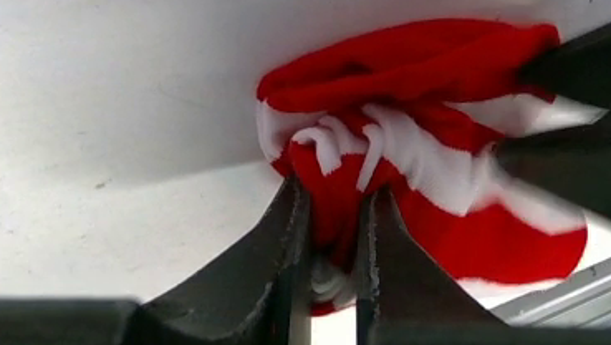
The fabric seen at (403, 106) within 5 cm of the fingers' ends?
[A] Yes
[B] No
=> A
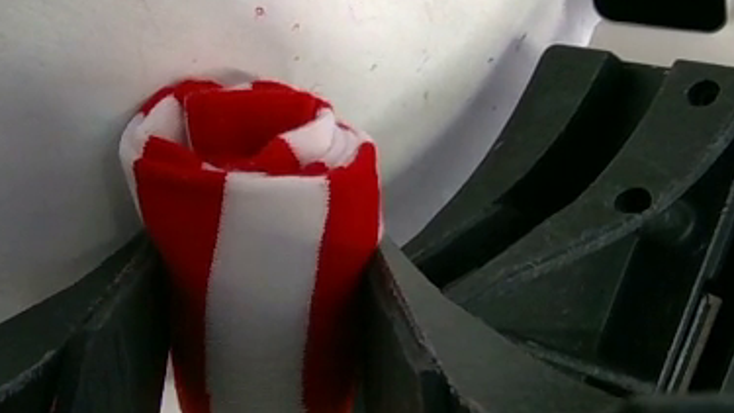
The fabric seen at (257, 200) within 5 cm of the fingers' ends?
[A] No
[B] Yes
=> B
